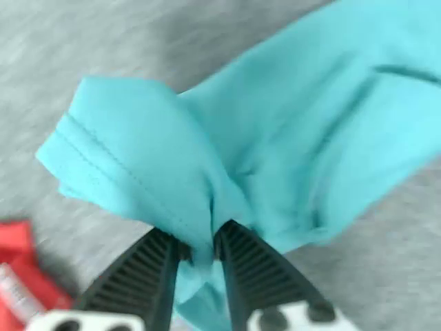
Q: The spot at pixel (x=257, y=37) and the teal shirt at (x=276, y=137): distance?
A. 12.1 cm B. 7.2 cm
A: B
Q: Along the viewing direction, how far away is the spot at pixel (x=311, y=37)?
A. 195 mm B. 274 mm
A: A
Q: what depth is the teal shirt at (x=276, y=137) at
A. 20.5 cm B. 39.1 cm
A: A
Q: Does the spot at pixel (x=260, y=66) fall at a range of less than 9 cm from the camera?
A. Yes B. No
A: B
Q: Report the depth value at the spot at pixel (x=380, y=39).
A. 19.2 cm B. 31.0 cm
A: A
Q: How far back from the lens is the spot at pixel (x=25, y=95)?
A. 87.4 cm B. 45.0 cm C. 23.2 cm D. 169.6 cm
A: C
